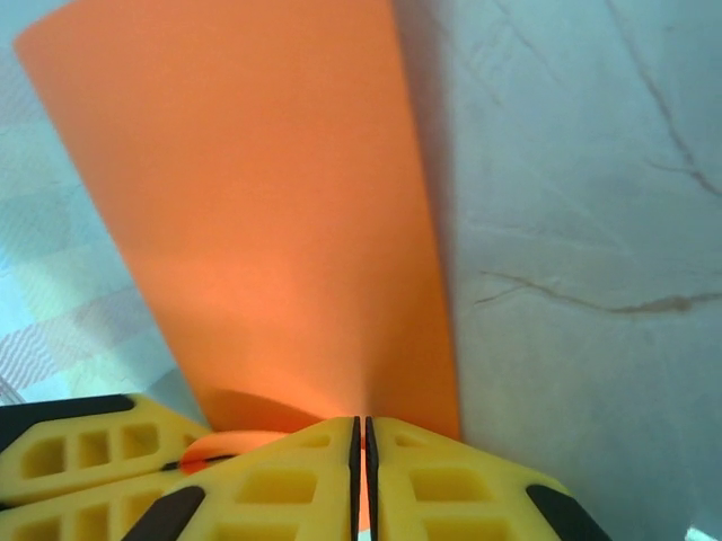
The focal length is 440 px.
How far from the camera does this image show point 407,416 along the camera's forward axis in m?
0.086

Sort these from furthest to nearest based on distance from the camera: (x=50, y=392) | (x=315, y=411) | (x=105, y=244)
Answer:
(x=50, y=392) → (x=105, y=244) → (x=315, y=411)

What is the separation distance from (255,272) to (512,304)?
54 millimetres

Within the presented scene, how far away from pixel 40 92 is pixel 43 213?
94 millimetres

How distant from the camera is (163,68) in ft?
0.276

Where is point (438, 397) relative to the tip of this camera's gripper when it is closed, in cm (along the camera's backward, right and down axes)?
(1.3, 1.3, -1.3)

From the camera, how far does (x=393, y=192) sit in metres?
0.068

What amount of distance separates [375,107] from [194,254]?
0.062 m

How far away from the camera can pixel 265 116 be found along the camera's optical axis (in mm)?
76

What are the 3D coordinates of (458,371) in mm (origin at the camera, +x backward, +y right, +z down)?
(-75, 18, 17)

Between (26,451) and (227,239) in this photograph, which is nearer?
(227,239)

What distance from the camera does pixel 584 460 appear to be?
0.066m

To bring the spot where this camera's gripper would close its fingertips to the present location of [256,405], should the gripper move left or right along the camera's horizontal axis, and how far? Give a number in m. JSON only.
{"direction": "left", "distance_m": 0.028}

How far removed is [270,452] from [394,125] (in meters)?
0.055

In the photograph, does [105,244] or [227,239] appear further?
[105,244]

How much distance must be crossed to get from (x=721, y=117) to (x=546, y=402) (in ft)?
0.141

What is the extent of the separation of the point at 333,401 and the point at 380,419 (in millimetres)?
16

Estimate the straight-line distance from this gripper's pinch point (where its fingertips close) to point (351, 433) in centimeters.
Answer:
1.4

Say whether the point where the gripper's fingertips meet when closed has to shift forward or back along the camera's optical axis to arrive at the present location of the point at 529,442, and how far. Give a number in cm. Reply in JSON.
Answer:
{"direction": "back", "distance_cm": 2.1}

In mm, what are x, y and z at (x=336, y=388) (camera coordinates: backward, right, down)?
(-96, -4, 25)

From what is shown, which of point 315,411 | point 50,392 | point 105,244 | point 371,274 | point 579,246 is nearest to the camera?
point 579,246

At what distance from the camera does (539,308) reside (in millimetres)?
62

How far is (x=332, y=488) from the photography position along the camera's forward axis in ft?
0.202

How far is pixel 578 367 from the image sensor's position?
6.2 centimetres

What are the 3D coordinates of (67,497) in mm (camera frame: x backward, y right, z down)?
(-115, -76, 59)

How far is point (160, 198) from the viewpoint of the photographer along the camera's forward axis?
0.340 ft

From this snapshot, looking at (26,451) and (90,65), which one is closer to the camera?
(90,65)
